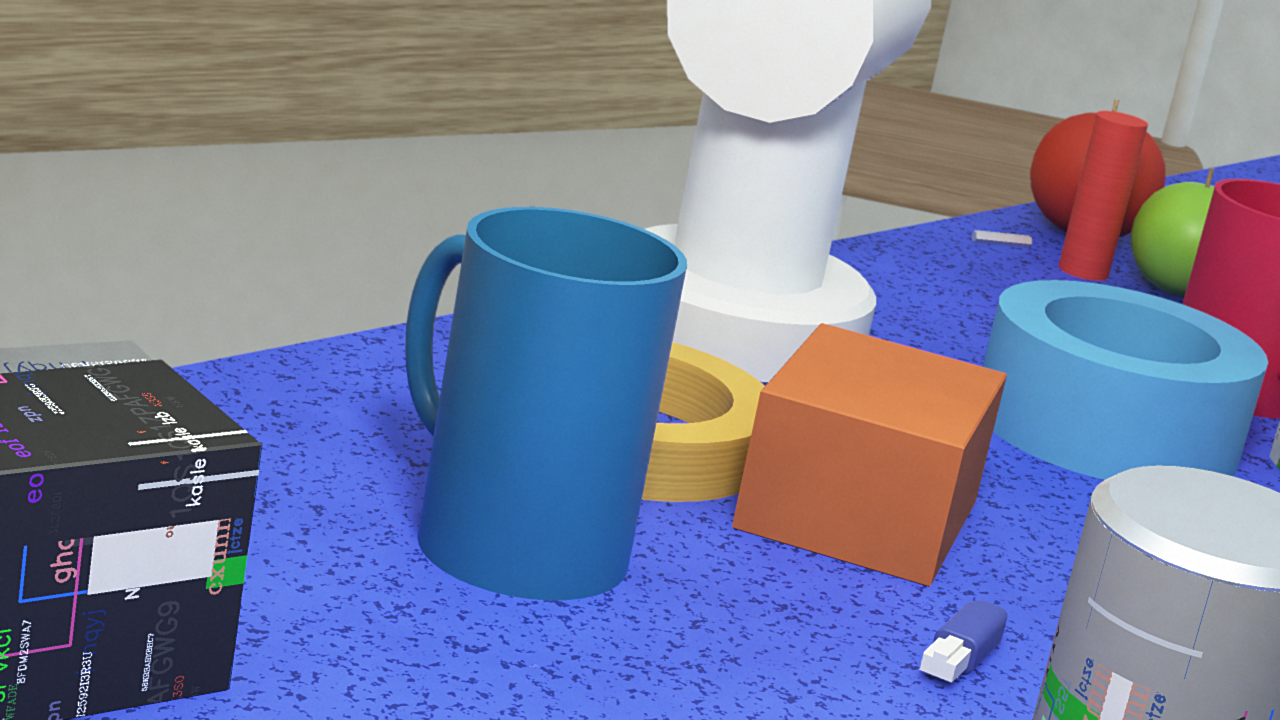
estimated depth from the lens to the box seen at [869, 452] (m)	0.86
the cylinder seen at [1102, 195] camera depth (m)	1.25
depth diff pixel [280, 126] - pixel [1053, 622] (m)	2.91
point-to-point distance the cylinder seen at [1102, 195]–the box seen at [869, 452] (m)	0.43
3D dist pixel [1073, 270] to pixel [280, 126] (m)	2.64
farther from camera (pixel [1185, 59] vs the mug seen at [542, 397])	pixel [1185, 59]
